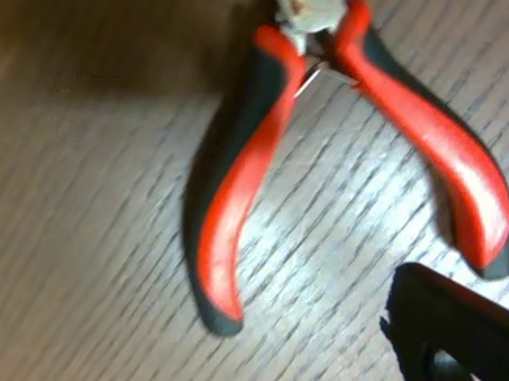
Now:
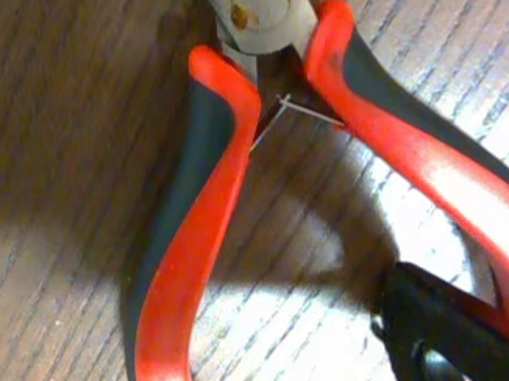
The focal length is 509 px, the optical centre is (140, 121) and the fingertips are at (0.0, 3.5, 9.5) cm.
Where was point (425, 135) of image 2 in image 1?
[410, 93]
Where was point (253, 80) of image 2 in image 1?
[300, 49]
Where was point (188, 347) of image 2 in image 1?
[235, 243]
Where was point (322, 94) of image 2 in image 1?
[346, 60]
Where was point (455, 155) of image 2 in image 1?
[428, 108]
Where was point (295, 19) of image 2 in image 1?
[332, 10]
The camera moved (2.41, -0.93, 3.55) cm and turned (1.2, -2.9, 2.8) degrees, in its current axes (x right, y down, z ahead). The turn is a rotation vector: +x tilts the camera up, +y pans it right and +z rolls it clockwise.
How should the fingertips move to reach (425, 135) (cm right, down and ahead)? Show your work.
Match in image 1: (410, 93)
Lens distortion: small
Without the rotation = (410, 93) rotated by (-1.2, 2.9, -2.8) degrees = (442, 89)
Shift in y = 89 - 135 = -46 px
Pixels from centre = 89 - 121 = -32 px
Depth = (focal length * move down - pixels from centre * move ahead) / shift = (509 * (-0.93) - (-32) * 3.55) / (-46) = (-473.37 - (-113.6)) / (-46) = -359.77 / (-46) = 7.8 cm
Right of the camera = (x - centre x) * depth / focal length = (425 - 140) * 7.8 / 509 = 4.4 cm
Down from the camera = (y - centre y) * depth / focal length = (135 - 121) * 7.8 / 509 = 0.2 cm
Offset = (right, down, depth) - fingertips = (4.4, 0.2, 7.8) - (0.0, 3.5, 9.5) = (4.4, -3.3, -1.7) cm
Between the fingers? no
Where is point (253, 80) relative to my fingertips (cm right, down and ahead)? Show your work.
Match in image 1: (300, 49)
Lens distortion: small
Without the rotation = (300, 49) rotated by (-1.2, 2.9, -2.8) degrees = (325, 50)
Shift in x = 325 - 253 = 72 px
Pixels from centre = 325 - 140 = 185 px
Depth = (focal length * move right - pixels from centre * move ahead) / shift = (509 * 2.41 - 185 * 3.55) / 72 = (1226.69 - 656.75) / 72 = 569.94 / 72 = 7.9 cm
Right of the camera = (x - centre x) * depth / focal length = (253 - 140) * 7.9 / 509 = 1.8 cm
Down from the camera = (y - centre y) * depth / focal length = (80 - 121) * 7.9 / 509 = -0.6 cm
Offset = (right, down, depth) - fingertips = (1.8, -0.6, 7.9) - (0.0, 3.5, 9.5) = (1.8, -4.1, -1.6) cm
Between the fingers? no
